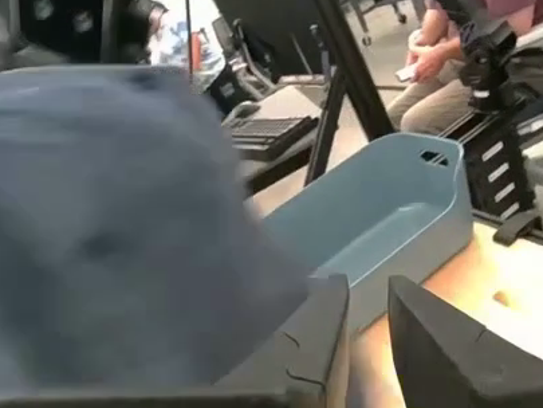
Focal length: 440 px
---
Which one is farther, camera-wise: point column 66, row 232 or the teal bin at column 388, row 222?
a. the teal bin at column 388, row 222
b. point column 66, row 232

a

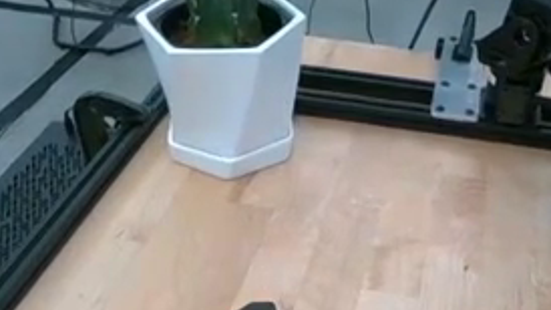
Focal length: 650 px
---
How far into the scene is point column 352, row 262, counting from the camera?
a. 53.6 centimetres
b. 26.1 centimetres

a

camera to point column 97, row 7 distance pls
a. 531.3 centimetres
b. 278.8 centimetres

b

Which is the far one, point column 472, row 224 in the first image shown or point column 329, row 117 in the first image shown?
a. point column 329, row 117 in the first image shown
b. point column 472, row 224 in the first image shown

a

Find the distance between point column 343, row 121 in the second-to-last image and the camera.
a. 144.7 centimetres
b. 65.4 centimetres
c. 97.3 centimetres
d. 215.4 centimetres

b

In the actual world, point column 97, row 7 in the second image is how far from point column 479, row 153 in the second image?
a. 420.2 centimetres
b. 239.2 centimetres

b

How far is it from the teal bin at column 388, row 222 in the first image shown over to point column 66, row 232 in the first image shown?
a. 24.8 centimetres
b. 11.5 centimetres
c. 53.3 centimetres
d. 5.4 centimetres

c

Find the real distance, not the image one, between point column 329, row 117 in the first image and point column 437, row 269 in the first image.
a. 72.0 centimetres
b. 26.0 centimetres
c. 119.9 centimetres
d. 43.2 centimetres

b

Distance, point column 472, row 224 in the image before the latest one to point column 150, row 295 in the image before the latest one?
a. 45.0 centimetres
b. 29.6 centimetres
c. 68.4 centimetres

a

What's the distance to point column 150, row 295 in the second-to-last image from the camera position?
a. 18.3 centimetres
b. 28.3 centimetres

a

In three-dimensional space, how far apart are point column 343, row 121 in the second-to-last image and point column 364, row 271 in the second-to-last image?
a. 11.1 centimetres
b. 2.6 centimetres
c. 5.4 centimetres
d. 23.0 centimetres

d

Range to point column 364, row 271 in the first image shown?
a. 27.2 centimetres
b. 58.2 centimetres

b

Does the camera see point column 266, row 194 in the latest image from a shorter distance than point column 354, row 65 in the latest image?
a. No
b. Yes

b

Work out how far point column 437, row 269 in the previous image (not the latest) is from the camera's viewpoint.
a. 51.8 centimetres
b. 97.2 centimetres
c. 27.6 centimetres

a

